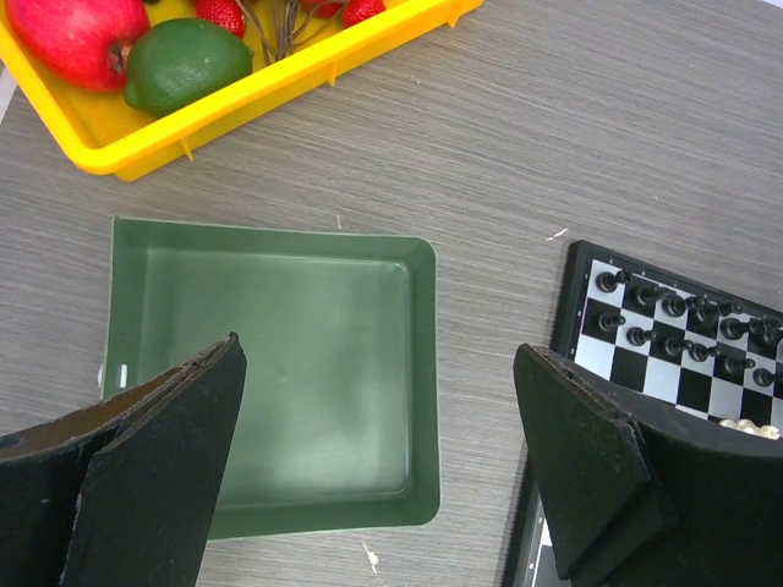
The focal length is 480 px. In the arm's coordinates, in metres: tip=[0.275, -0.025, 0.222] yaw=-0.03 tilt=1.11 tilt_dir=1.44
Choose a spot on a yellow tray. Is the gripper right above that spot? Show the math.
Yellow tray: at (110, 152)
Spot straight below the gripper: (324, 382)
Error right in the image ≈ -0.135 m
Error up in the image ≈ 0.130 m
Image right, in the arm's axes = (cos(yaw), sin(yaw)) = (cos(-0.03), sin(-0.03)) = (1.000, -0.030)
Image up, in the arm's axes = (-sin(yaw), cos(yaw)) = (0.030, 1.000)
Move = error right * image right + error up * image up = -0.135 * (1.000, -0.030) + 0.130 * (0.030, 1.000) = (-0.131, 0.134) m
Goal = tip + move = (0.275, -0.025) + (-0.131, 0.134) = (0.144, 0.109) m
Distance to move = sqrt((-0.131)^2 + 0.134^2) = 0.187 m
Lined up (within 0.02 m)? 0.187 >= 0.02, so no
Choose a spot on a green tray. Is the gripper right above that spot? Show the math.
Green tray: at (330, 312)
Spot straight below the gripper: (324, 382)
Error right in the image ≈ 0.003 m
Error up in the image ≈ 0.051 m
Image right, in the arm's axes = (cos(yaw), sin(yaw)) = (cos(-0.03), sin(-0.03)) = (1.000, -0.030)
Image up, in the arm's axes = (-sin(yaw), cos(yaw)) = (0.030, 1.000)
Move = error right * image right + error up * image up = 0.003 * (1.000, -0.030) + 0.051 * (0.030, 1.000) = (0.005, 0.051) m
Goal = tip + move = (0.275, -0.025) + (0.005, 0.051) = (0.280, 0.026) m
Distance to move = sqrt(0.005^2 + 0.051^2) = 0.051 m
Lined up (within 0.02 m)? 0.051 >= 0.02, so no
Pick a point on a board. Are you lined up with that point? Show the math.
Board: at (713, 391)
Spot straight below the gripper: (324, 382)
Error right in the image ≈ 0.320 m
Error up in the image ≈ -0.006 m
Image right, in the arm's axes = (cos(yaw), sin(yaw)) = (cos(-0.03), sin(-0.03)) = (1.000, -0.030)
Image up, in the arm's axes = (-sin(yaw), cos(yaw)) = (0.030, 1.000)
Move = error right * image right + error up * image up = 0.320 * (1.000, -0.030) + (-0.006) * (0.030, 1.000) = (0.320, -0.016) m
Goal = tip + move = (0.275, -0.025) + (0.320, -0.016) = (0.595, -0.041) m
Distance to move = sqrt(0.320^2 + (-0.016)^2) = 0.320 m
Lined up (within 0.02 m)? 0.320 >= 0.02, so no
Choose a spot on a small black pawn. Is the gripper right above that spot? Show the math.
Small black pawn: at (607, 281)
Spot straight below the gripper: (324, 382)
Error right in the image ≈ 0.224 m
Error up in the image ≈ 0.082 m
Image right, in the arm's axes = (cos(yaw), sin(yaw)) = (cos(-0.03), sin(-0.03)) = (1.000, -0.030)
Image up, in the arm's axes = (-sin(yaw), cos(yaw)) = (0.030, 1.000)
Move = error right * image right + error up * image up = 0.224 * (1.000, -0.030) + 0.082 * (0.030, 1.000) = (0.226, 0.075) m
Goal = tip + move = (0.275, -0.025) + (0.226, 0.075) = (0.501, 0.050) m
Distance to move = sqrt(0.226^2 + 0.075^2) = 0.238 m
Lined up (within 0.02 m)? 0.238 >= 0.02, so no
